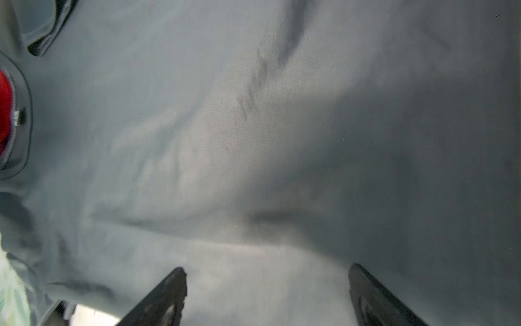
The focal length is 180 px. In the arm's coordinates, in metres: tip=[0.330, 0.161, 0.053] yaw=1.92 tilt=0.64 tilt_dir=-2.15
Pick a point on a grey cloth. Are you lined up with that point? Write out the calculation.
Grey cloth: pixel (259, 144)
Going straight down, the gripper lands at: (282, 247)
Offset right in the image ≈ -0.016 m
Offset up in the image ≈ 0.068 m
Image right, in the arm's axes = (cos(yaw), sin(yaw)) = (cos(1.92), sin(1.92)) = (-0.342, 0.940)
Image up, in the arm's axes = (-sin(yaw), cos(yaw)) = (-0.940, -0.342)
Move = offset right · image right + offset up · image up = -0.016 · (-0.342, 0.940) + 0.068 · (-0.940, -0.342) = (-0.058, -0.038) m
Target = tip + move = (0.330, 0.161) + (-0.058, -0.038) = (0.272, 0.123) m
Length of the move = √((-0.058)² + (-0.038)²) = 0.069 m
Lined up (within 0.02 m)? 0.069 ≥ 0.02, so no
